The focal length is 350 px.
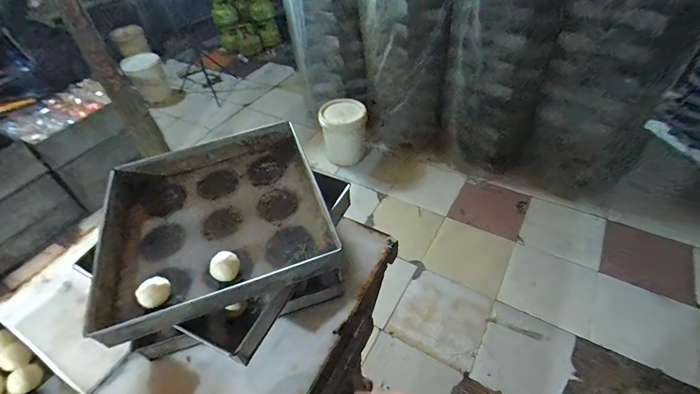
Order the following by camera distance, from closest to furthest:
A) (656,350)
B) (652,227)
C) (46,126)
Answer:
(656,350)
(652,227)
(46,126)

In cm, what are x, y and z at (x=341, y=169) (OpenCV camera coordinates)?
(-5.9, -18.0, 233.2)

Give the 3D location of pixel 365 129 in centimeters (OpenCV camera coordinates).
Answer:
(10.6, -44.5, 233.0)

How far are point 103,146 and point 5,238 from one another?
0.683 m

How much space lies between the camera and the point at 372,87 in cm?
234.5

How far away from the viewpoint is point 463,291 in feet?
5.475

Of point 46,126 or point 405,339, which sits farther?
point 46,126

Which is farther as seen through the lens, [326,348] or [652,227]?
[652,227]

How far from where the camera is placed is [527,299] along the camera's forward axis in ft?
5.911

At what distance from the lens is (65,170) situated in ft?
6.798

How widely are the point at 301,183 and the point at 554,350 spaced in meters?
1.407

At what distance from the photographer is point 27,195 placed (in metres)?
1.940

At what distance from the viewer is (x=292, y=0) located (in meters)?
2.128

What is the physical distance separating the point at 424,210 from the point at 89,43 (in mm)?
1888

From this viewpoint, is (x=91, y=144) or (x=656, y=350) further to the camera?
(x=91, y=144)

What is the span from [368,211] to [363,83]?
0.878 metres

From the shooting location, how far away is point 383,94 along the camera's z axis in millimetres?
2334

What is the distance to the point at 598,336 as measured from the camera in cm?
174.2

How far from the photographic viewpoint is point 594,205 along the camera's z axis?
192.4 cm

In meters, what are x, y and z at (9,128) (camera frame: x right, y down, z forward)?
(-1.925, -0.385, 1.988)

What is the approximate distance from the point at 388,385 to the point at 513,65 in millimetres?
1637

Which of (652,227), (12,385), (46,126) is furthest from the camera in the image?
(46,126)

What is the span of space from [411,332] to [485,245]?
0.666 meters
